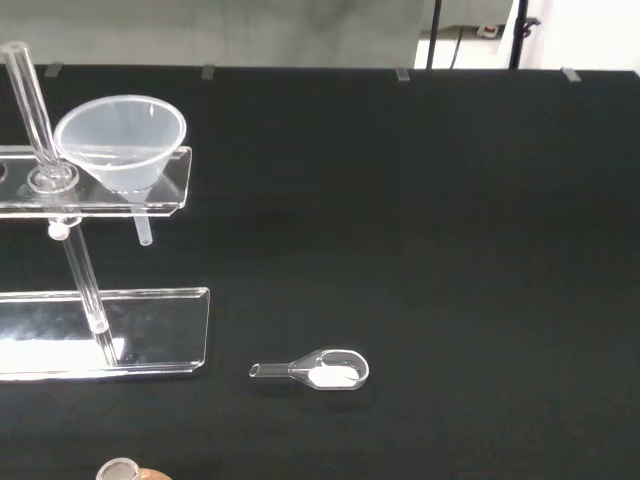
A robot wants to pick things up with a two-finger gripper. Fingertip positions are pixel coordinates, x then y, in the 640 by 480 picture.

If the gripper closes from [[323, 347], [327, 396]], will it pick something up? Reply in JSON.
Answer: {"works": true}

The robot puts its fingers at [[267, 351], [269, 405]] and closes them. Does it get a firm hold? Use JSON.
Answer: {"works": false, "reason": "misses"}

